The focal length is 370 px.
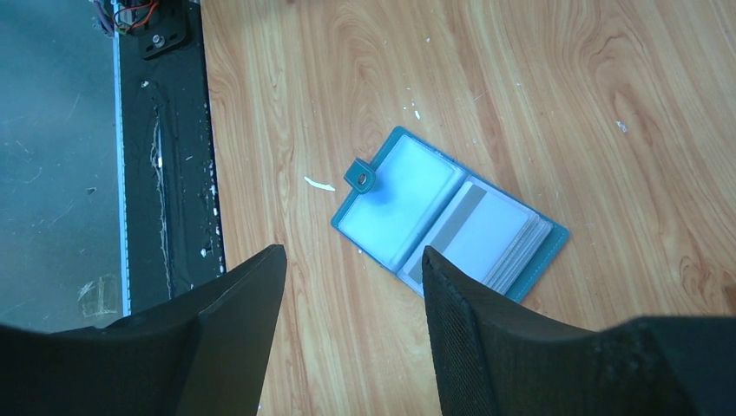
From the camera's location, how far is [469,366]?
0.256 feet

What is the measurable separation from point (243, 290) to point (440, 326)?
0.186 feet

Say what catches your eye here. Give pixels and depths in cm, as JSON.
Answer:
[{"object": "small white scrap", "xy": [318, 185], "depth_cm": 34.2}, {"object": "pale card", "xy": [486, 234], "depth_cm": 26.6}]

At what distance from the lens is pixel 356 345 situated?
12.05 inches

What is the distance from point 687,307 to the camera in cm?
24.0

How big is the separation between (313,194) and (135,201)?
0.707 ft

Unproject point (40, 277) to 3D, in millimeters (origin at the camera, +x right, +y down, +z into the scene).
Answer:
(-383, 85, 436)

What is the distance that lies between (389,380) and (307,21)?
0.345 meters

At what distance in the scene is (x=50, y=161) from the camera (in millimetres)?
466

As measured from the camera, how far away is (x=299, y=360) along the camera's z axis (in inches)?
12.57

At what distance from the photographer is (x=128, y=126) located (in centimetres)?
43.1

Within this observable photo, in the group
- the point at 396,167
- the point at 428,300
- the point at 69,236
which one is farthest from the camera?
the point at 69,236

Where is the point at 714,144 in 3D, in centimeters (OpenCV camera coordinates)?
(23.6, -4.2, 25.0)

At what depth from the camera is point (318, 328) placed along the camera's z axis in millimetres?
319

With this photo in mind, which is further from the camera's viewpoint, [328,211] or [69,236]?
[69,236]

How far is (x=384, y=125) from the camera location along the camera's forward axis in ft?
1.087

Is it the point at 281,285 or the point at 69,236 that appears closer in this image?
the point at 281,285

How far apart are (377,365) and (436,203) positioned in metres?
0.137
